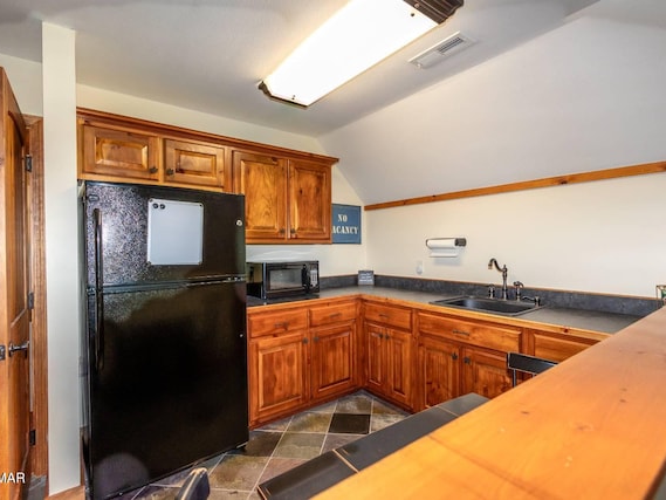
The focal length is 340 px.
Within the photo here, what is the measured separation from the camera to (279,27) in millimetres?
1696

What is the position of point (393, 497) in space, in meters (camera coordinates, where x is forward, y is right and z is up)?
(0.37, 0.07, -0.28)

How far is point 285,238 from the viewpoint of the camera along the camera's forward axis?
288cm

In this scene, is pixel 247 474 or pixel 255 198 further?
pixel 255 198

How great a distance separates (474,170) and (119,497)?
3.12 metres

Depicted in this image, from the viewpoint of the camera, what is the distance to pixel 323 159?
3108 millimetres

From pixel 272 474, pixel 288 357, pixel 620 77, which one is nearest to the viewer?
pixel 620 77

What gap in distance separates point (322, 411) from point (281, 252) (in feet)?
4.69

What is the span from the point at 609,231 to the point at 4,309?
10.3 ft

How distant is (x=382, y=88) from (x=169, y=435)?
2513 mm

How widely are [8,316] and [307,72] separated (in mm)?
1797

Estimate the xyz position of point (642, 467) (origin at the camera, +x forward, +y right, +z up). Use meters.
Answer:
(0.39, 0.37, -0.26)

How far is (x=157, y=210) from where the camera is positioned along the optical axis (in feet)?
6.12

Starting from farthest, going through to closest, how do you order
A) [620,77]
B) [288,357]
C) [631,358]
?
[288,357] → [620,77] → [631,358]

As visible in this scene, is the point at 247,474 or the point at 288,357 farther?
the point at 288,357

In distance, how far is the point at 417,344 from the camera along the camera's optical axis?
2.49 m

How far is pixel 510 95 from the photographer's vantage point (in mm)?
2020

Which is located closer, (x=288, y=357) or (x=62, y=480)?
(x=62, y=480)

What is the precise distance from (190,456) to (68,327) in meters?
0.99

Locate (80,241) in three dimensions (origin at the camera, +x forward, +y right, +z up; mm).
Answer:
(1863, -1352, 44)

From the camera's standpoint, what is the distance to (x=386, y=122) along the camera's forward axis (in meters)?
2.73

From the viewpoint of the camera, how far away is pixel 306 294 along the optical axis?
9.48ft

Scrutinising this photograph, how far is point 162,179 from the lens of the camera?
7.68ft
